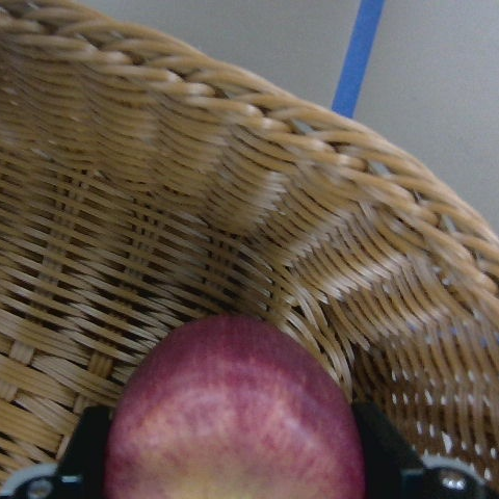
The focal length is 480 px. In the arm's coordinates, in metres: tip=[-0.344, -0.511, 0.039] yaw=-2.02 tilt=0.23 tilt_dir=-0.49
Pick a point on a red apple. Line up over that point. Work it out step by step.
Red apple: at (230, 413)
Spot straight below the gripper: (227, 423)
Gap right in the picture ~ -0.001 m
Gap up in the picture ~ 0.012 m
Picture right, in the arm's axes = (cos(yaw), sin(yaw)) = (cos(-2.02), sin(-2.02)) = (-0.434, -0.901)
Picture up, in the arm's axes = (-sin(yaw), cos(yaw)) = (0.901, -0.434)
Move = gap right * picture right + gap up * picture up = -0.001 * (-0.434, -0.901) + 0.012 * (0.901, -0.434) = (0.011, -0.004) m
Goal = tip + move = (-0.344, -0.511) + (0.011, -0.004) = (-0.333, -0.515) m
Length of the move = sqrt(0.011**2 + (-0.004)**2) = 0.012 m
Already lined up (within 0.02 m)? 0.012 < 0.02, so yes
